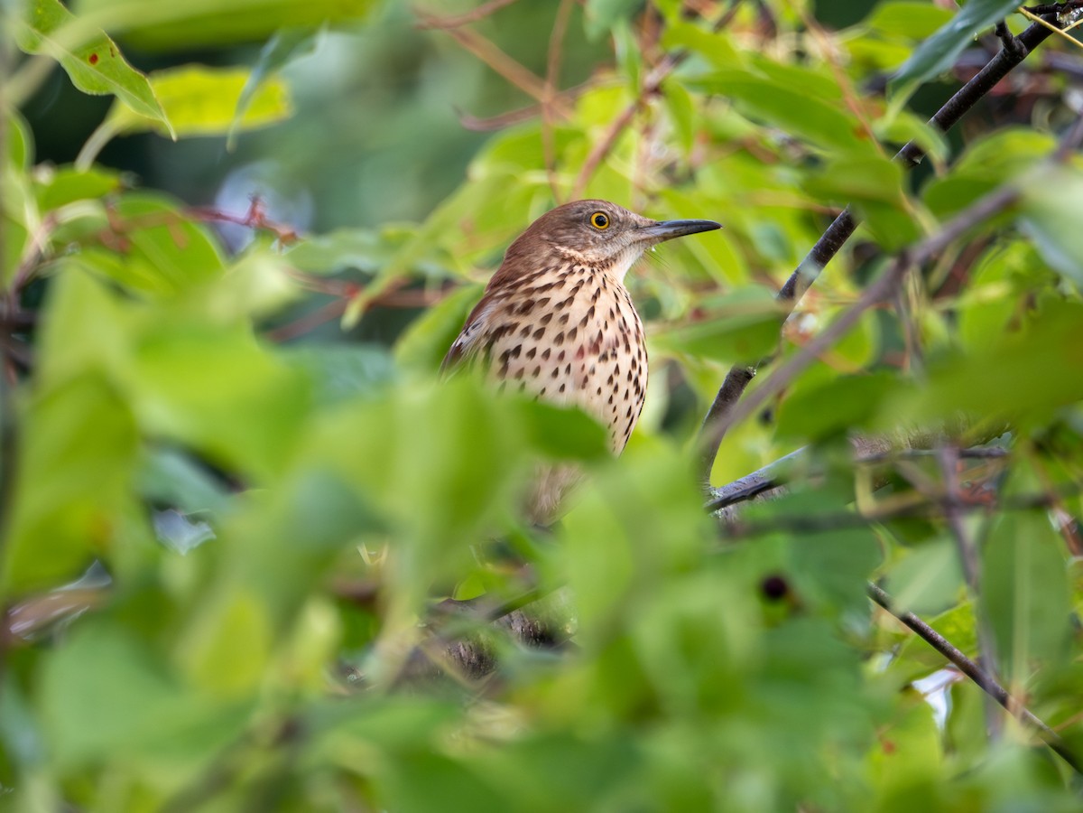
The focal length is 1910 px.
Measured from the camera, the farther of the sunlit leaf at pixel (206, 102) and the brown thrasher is the brown thrasher.
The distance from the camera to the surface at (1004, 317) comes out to 48 centimetres.
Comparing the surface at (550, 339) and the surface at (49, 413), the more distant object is the surface at (550, 339).
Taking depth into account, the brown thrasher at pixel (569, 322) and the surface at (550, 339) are 1 centimetre apart.
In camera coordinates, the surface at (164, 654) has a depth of 29 centimetres.
